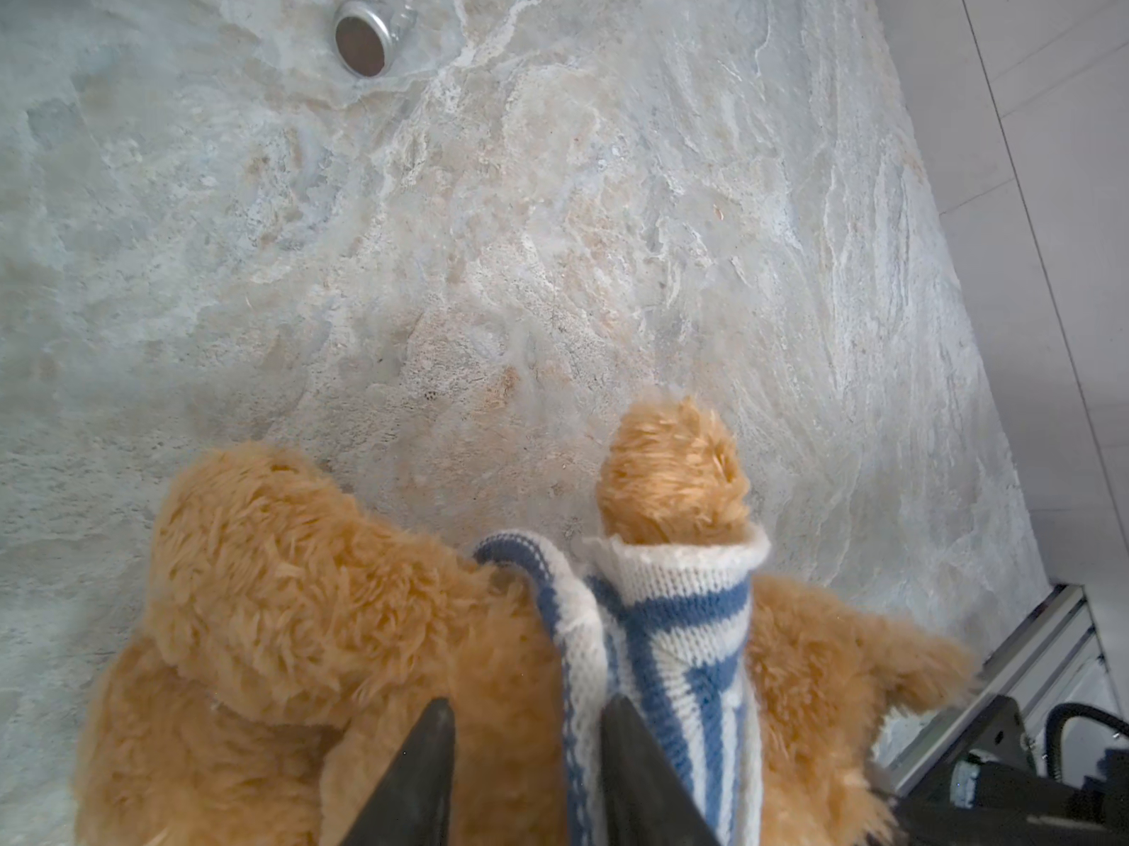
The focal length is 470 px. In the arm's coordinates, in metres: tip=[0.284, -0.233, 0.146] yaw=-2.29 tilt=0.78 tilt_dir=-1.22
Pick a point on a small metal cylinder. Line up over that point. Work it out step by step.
Small metal cylinder: pixel (363, 53)
Spot straight below the gripper: (491, 700)
Error right in the image ≈ -0.030 m
Error up in the image ≈ 0.258 m
Image right, in the arm's axes = (cos(yaw), sin(yaw)) = (cos(-2.29), sin(-2.29)) = (-0.659, -0.752)
Image up, in the arm's axes = (-sin(yaw), cos(yaw)) = (0.752, -0.659)
Move = error right * image right + error up * image up = -0.030 * (-0.659, -0.752) + 0.258 * (0.752, -0.659) = (0.214, -0.147) m
Target = tip + move = (0.284, -0.233) + (0.214, -0.147) = (0.498, -0.380) m
Distance to move = sqrt(0.214^2 + (-0.147)^2) = 0.260 m
Lined up before the move (within 0.02 m)? 0.260 >= 0.02, so no
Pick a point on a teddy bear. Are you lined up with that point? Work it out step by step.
Teddy bear: pixel (316, 620)
Spot straight below the gripper: (491, 700)
Error right in the image ≈ -0.037 m
Error up in the image ≈ 0.016 m
Image right, in the arm's axes = (cos(yaw), sin(yaw)) = (cos(-2.29), sin(-2.29)) = (-0.659, -0.752)
Image up, in the arm's axes = (-sin(yaw), cos(yaw)) = (0.752, -0.659)
Move = error right * image right + error up * image up = -0.037 * (-0.659, -0.752) + 0.016 * (0.752, -0.659) = (0.036, 0.017) m
Target = tip + move = (0.284, -0.233) + (0.036, 0.017) = (0.320, -0.216) m
Distance to move = sqrt(0.036^2 + 0.017^2) = 0.040 m
Lined up (within 0.02 m)? 0.040 >= 0.02, so no
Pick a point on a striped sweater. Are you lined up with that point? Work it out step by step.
Striped sweater: pixel (646, 611)
Spot straight below the gripper: (491, 700)
Error right in the image ≈ 0.031 m
Error up in the image ≈ 0.018 m
Image right, in the arm's axes = (cos(yaw), sin(yaw)) = (cos(-2.29), sin(-2.29)) = (-0.659, -0.752)
Image up, in the arm's axes = (-sin(yaw), cos(yaw)) = (0.752, -0.659)
Move = error right * image right + error up * image up = 0.031 * (-0.659, -0.752) + 0.018 * (0.752, -0.659) = (-0.007, -0.035) m
Target = tip + move = (0.284, -0.233) + (-0.007, -0.035) = (0.277, -0.268) m
Distance to move = sqrt((-0.007)^2 + (-0.035)^2) = 0.036 m
Lined up (within 0.02 m)? 0.036 >= 0.02, so no
